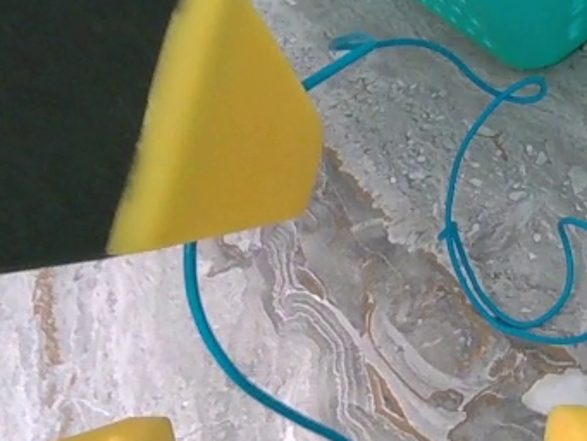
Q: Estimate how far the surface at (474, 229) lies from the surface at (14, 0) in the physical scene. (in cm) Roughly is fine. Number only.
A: 18
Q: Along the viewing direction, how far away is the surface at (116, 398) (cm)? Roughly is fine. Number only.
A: 25
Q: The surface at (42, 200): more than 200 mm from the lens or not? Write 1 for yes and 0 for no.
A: 0
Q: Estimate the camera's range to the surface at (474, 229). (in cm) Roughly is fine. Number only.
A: 22
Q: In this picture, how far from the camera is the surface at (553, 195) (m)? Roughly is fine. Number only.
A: 0.22
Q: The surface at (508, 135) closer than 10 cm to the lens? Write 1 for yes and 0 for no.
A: 0
